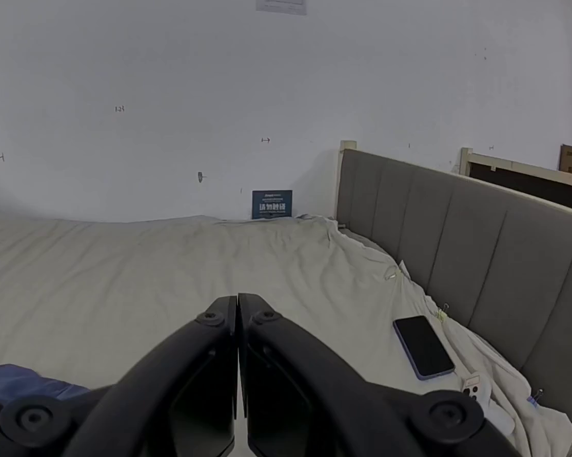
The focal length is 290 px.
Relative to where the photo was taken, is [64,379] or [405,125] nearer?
[64,379]

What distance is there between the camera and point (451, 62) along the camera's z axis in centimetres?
126.5

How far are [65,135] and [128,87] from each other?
35.1 cm

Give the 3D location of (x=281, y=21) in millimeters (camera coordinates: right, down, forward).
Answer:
(8, -853, 1002)

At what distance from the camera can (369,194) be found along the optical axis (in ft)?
3.165

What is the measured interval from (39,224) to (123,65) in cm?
75.0

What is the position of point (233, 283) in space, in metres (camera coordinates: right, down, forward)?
(-0.130, 0.143, 0.734)

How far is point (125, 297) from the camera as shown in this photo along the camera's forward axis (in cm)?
60.9

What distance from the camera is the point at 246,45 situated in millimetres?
1008

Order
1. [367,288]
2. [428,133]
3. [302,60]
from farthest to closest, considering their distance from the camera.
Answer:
[428,133] → [302,60] → [367,288]

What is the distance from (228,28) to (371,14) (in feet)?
2.266

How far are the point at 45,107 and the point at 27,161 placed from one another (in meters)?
0.263

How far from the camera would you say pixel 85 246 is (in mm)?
812

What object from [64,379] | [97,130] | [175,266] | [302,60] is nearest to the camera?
[64,379]

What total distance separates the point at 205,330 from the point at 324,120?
1244 mm

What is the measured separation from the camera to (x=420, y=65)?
4.034ft

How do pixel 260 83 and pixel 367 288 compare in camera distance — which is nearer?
pixel 367 288

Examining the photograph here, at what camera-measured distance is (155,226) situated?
1.059 meters

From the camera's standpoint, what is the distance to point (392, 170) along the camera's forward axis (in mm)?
838

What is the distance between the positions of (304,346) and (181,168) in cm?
116.1

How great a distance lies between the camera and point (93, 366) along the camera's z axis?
40.8 centimetres

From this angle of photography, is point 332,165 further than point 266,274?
Yes

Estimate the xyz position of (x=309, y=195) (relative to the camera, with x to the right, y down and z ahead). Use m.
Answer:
(0.108, -0.147, 1.312)
